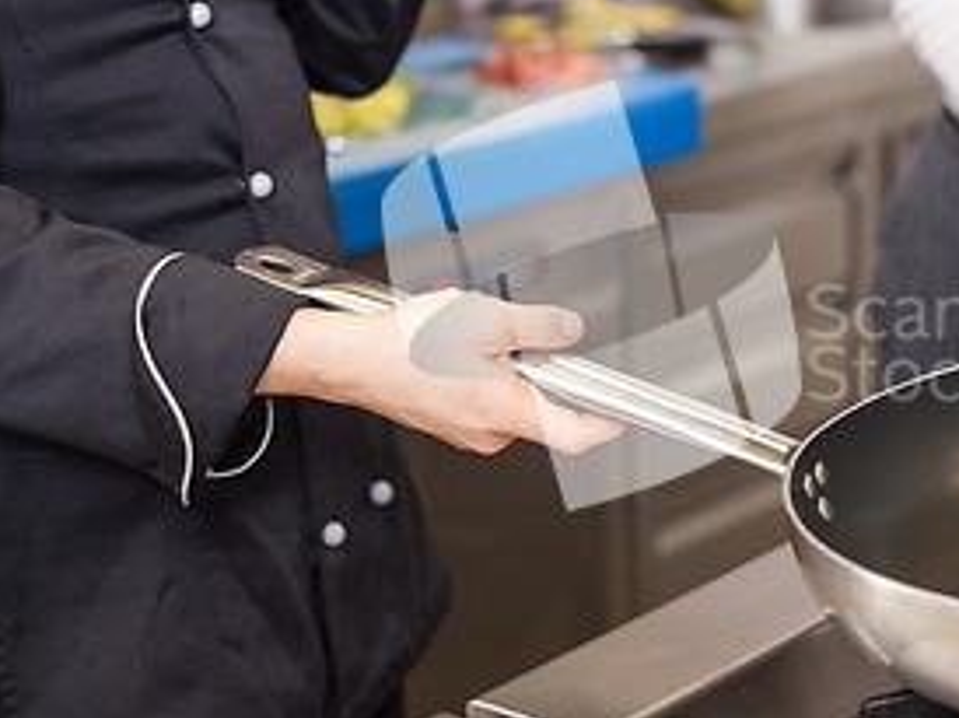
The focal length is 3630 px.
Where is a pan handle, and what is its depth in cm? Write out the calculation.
Location: (544, 366)
Endpoints: (243, 253), (789, 457)
Apparent size = √((789 - 243)² + (457 - 253)²) = 583 px
Physical size ≈ 23.1 cm
Distance = focal length · physical size / apparent size = 3630 · 23.1 / 583 = 143.8 cm
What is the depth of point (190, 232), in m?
1.74
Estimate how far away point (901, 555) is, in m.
1.49
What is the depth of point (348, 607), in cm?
180.7
